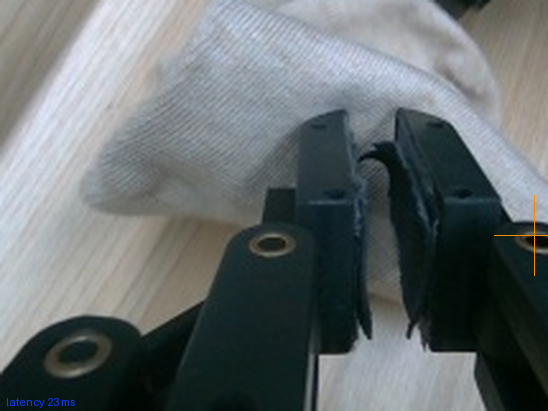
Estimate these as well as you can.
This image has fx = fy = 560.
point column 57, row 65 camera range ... 138 millimeters
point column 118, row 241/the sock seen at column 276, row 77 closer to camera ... The sock seen at column 276, row 77
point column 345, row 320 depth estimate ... 81 millimeters
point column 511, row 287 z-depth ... 64 millimeters
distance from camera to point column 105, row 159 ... 101 millimeters
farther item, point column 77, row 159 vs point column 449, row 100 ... Point column 77, row 159
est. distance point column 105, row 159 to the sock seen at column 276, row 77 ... 35 millimeters
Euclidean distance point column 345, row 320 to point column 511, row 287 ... 25 millimeters
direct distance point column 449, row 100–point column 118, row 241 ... 80 millimeters
